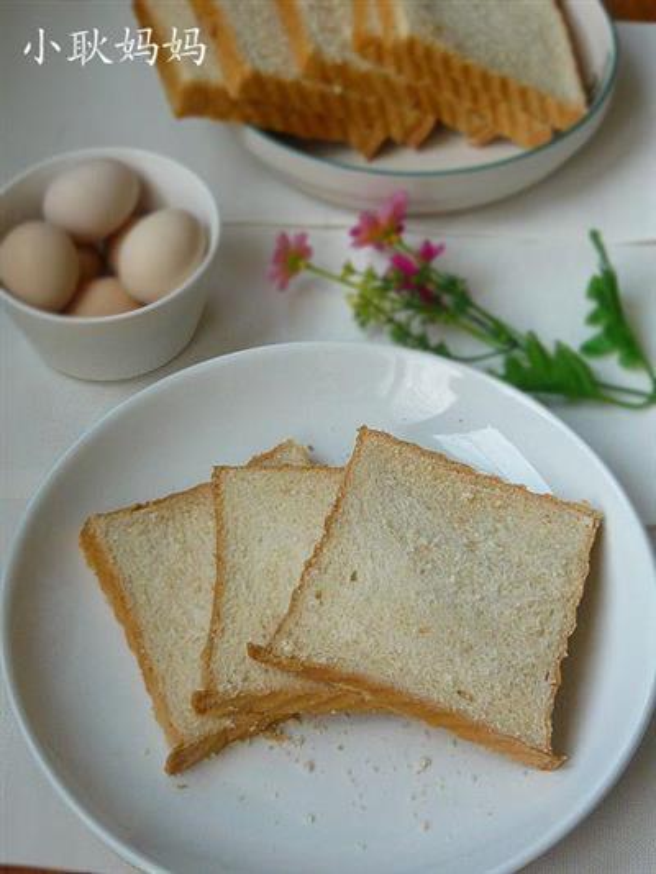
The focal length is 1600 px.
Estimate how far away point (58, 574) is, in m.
0.658
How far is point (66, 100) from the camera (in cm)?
87.3
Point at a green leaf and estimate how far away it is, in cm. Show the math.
Location: (610, 317)
Edges: (591, 232), (624, 366)
Size in pixels = √((624 - 591)² + (366 - 232)²) = 138 px
True size ≈ 6.5 cm
Distance from the camera = focal length · true size / size in pixels = 1600 · 6.5 / 138 = 75.4 cm
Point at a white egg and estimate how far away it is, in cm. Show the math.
Location: (92, 199)
Edges: (46, 218), (138, 179)
Size in pixels = √((138 - 46)² + (218 - 179)²) = 100 px
True size ≈ 4.6 cm
Distance from the camera = focal length · true size / size in pixels = 1600 · 4.6 / 100 = 73.6 cm
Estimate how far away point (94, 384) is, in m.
0.749
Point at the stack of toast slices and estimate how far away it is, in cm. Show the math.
Location: (346, 599)
Edges: (105, 594), (578, 599)
Size in pixels = √((578 - 105)² + (599 - 594)²) = 473 px
True size ≈ 18.6 cm
Distance from the camera = focal length · true size / size in pixels = 1600 · 18.6 / 473 = 62.9 cm
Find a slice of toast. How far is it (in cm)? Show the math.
Location: (443, 596)
Edges: (332, 514), (558, 684)
Size in pixels = √((558 - 332)² + (684 - 514)²) = 283 px
True size ≈ 11.1 cm
Distance from the camera = focal length · true size / size in pixels = 1600 · 11.1 / 283 = 62.8 cm
